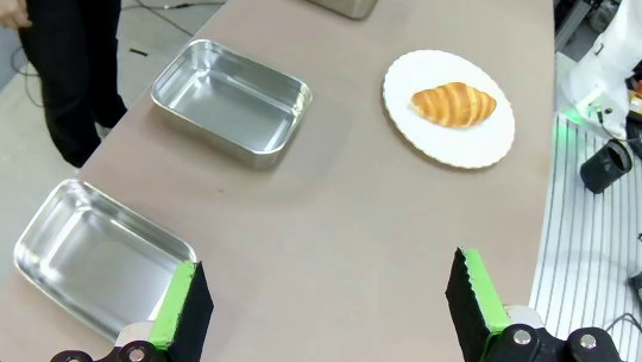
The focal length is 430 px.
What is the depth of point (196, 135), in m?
0.53
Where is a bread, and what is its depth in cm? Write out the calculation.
Location: (453, 105)
Opposite edges: (454, 82), (454, 128)
Size in pixels = 128 - 82 = 46 px
Actual size: about 6.8 cm
Distance = focal length * actual size / size in pixels = 430 * 6.8 / 46 = 63.6 cm
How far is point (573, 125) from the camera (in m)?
0.89
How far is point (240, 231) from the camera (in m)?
0.50
